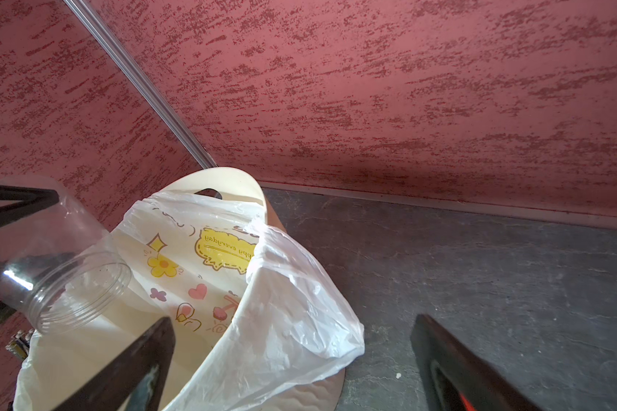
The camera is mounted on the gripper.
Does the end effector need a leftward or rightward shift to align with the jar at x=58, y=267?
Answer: left
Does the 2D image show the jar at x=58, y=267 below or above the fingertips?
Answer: above
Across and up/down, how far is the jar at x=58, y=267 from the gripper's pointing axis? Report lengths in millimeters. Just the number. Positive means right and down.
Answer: [-181, 44]
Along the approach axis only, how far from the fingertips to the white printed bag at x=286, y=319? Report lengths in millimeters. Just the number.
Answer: 63
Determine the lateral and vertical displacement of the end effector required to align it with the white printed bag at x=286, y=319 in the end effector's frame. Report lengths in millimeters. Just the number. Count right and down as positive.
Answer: [-4, 74]
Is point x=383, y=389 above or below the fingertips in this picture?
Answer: below
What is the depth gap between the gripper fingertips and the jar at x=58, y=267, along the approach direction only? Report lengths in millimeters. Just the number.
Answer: 81
